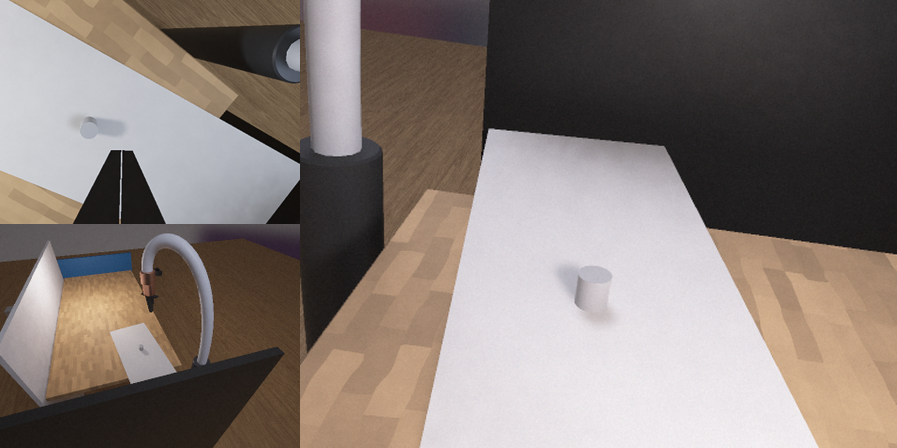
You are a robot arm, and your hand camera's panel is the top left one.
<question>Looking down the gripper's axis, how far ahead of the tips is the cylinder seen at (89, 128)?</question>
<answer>0.208m</answer>
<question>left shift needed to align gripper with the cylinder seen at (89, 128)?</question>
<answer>yes</answer>
